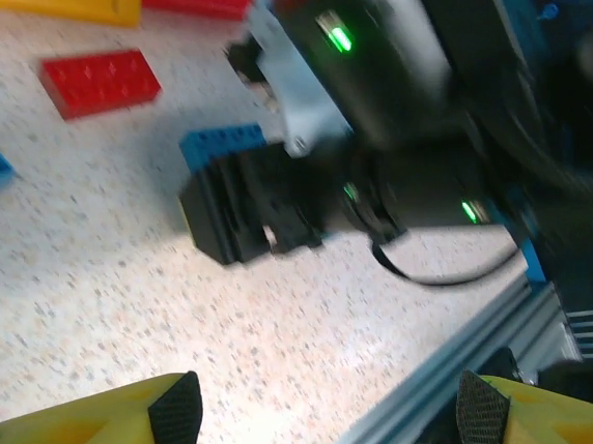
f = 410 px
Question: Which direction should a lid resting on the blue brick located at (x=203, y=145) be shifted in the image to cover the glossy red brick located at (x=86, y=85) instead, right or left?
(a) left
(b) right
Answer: (a) left

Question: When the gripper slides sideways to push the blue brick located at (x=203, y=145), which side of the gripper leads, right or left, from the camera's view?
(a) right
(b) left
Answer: (b) left

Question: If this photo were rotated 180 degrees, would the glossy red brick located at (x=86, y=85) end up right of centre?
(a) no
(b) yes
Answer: (b) yes

